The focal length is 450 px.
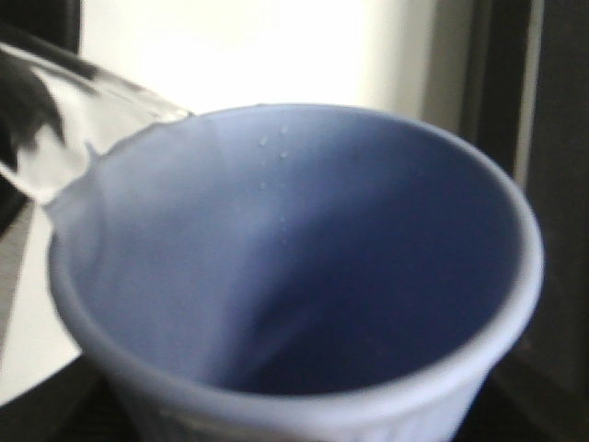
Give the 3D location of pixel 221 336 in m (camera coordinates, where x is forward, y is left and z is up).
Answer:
(0.093, 0.016, -0.026)

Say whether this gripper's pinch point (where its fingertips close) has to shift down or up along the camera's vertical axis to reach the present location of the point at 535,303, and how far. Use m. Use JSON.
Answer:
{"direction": "down", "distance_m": 0.023}

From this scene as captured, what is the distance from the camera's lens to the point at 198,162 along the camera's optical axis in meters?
0.107

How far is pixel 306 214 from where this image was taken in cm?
12.2

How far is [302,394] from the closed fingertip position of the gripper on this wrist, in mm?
35

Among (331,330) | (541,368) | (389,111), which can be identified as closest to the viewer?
(331,330)

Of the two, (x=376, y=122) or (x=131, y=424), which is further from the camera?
(x=376, y=122)

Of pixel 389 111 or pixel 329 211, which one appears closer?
pixel 329 211

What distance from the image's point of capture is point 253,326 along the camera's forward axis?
13.1 centimetres

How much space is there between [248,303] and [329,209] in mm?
36

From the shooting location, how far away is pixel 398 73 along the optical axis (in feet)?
1.111

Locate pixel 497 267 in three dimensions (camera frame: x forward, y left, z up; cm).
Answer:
(7.5, -3.3, -0.9)

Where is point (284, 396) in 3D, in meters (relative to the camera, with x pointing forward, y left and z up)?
(0.137, 0.004, -0.056)

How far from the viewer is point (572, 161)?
272 mm

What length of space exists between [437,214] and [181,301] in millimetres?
64

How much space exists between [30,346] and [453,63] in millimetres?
392

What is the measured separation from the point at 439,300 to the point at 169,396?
0.057 meters

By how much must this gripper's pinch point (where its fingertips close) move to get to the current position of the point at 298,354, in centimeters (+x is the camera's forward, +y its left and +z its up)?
(2.1, 0.1, -1.2)

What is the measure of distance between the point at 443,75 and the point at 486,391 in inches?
11.91

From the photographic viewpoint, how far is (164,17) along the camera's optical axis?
368mm

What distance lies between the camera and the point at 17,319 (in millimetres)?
359

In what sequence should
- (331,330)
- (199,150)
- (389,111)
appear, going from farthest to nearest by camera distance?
(389,111), (331,330), (199,150)

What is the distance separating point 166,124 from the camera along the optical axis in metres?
0.114

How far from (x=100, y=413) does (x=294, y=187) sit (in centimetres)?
6.9

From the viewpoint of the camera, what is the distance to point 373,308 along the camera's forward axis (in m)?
0.116

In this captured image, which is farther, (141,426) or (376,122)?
(376,122)

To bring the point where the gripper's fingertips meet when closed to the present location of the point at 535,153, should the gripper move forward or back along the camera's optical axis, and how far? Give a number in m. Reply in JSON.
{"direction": "forward", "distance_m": 0.154}
